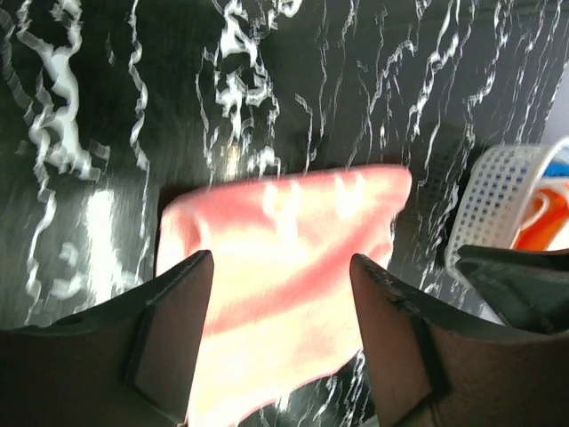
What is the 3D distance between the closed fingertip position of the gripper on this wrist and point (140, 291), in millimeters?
66

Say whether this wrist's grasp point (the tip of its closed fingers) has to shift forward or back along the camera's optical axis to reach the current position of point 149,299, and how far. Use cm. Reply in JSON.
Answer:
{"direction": "back", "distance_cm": 6.0}

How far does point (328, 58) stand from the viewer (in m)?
0.27

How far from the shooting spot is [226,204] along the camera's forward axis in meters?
0.23

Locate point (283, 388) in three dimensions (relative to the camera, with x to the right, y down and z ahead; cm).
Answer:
(-0.3, 17.9, 36.0)

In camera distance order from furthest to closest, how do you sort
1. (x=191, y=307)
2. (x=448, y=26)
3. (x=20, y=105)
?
(x=448, y=26)
(x=20, y=105)
(x=191, y=307)

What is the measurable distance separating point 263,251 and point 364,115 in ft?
0.50

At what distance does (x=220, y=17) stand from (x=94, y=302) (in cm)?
19.3

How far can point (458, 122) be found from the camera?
0.41 metres

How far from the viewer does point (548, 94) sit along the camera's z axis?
1.833 ft

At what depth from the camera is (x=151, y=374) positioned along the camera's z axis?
81 millimetres

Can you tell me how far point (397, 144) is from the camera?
0.35 meters

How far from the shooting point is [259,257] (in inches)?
10.56

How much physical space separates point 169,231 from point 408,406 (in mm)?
179

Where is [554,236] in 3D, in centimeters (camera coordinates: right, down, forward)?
(28.8, 2.1, 36.8)

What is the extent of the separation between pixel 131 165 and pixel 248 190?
0.260 ft

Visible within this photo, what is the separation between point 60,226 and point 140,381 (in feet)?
0.50

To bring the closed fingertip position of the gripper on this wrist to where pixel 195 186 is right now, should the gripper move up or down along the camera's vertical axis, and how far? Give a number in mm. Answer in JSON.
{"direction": "up", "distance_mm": 40}

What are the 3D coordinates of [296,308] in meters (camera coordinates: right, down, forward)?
(0.010, 0.084, 0.319)

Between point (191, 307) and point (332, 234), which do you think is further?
point (332, 234)

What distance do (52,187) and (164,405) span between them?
14.6 cm

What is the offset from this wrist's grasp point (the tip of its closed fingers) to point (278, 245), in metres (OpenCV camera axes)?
(-0.004, 0.004, 0.128)

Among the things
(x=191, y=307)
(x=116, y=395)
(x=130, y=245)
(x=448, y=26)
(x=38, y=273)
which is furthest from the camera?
(x=448, y=26)

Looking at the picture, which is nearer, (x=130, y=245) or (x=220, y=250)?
(x=130, y=245)

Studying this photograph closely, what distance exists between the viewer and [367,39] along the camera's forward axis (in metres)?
0.28

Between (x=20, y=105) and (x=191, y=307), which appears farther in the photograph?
(x=20, y=105)

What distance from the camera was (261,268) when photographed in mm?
275
